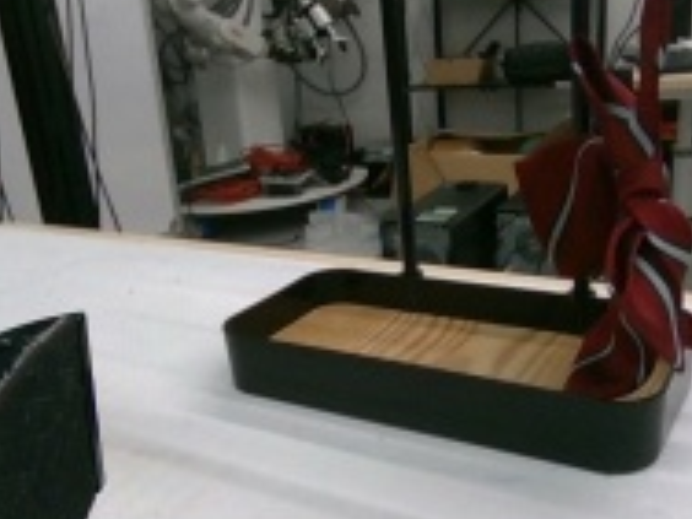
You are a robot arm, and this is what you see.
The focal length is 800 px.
Depth difference? the spot at [476, 57] vs. the tray at pixel [439, 395].
roughly 9.2 feet
Estimate the distance from the camera to the spot at [513, 86].
roughly 9.8 feet
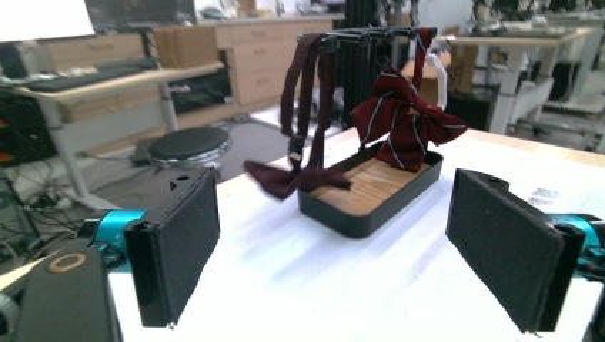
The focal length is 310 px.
Depth difference? the spot at [207, 19] vs. the spot at [113, 158].
roughly 1.2 feet
Estimate the distance from the camera to the spot at [455, 160].
roughly 1.6 feet
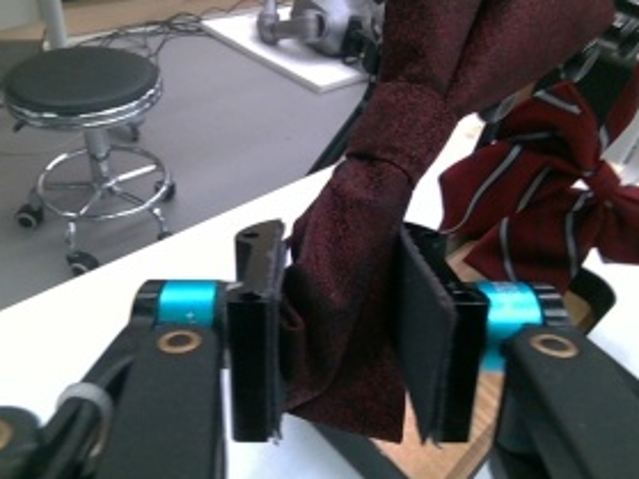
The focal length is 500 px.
Depth difference? the spot at [234, 76] vs. the spot at [365, 457].
roughly 6.2 feet
Estimate the distance from the camera to the spot at [319, 97].
roughly 6.7 feet
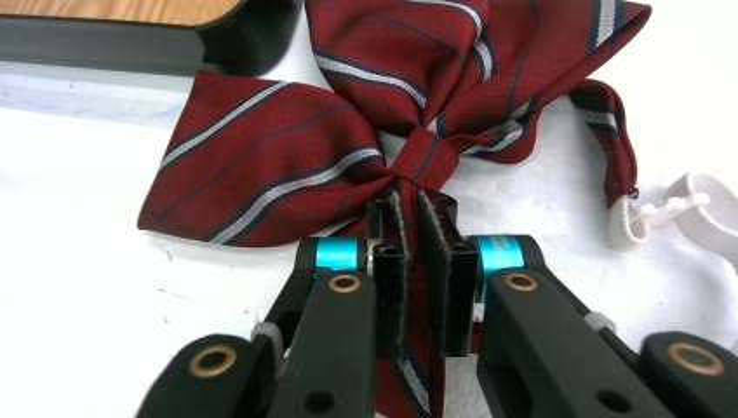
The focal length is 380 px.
Depth difference? the spot at [51, 124] vs. the spot at [615, 307].
roughly 0.2 feet
Estimate the distance from the camera to the spot at [63, 40].
roughly 0.5 feet
